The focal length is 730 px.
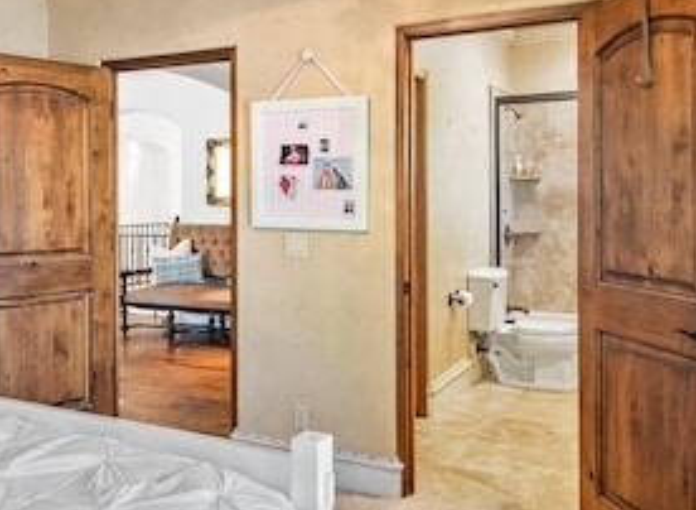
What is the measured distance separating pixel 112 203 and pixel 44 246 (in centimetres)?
46

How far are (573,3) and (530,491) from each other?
6.80 ft

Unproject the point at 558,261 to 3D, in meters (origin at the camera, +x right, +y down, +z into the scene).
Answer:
(1.67, 0.02, 6.05)

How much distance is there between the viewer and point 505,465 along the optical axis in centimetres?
367

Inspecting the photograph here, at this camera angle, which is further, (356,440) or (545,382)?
(545,382)

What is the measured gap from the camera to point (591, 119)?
2.76m

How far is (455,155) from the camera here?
5.01 meters

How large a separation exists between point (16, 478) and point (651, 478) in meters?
1.98

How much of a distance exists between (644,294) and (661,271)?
0.11 m

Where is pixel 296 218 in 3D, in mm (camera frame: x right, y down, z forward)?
(-250, -182, 3404)

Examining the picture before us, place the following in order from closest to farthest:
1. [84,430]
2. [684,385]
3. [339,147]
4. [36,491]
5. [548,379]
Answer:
1. [36,491]
2. [84,430]
3. [684,385]
4. [339,147]
5. [548,379]

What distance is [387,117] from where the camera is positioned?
3168mm

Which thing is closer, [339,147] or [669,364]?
[669,364]

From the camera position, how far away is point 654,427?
2546mm

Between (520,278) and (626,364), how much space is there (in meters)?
3.53

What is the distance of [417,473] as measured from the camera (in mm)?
3564

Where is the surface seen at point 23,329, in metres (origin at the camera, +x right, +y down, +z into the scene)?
(-1.61, 0.36, 3.56)

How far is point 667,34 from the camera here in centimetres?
237

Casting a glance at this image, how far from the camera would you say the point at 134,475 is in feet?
5.30

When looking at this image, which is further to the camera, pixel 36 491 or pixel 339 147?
pixel 339 147

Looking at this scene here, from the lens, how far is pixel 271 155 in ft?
11.3

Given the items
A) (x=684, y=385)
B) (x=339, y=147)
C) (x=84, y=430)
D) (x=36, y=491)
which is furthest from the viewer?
(x=339, y=147)

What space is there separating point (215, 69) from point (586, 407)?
17.1 ft
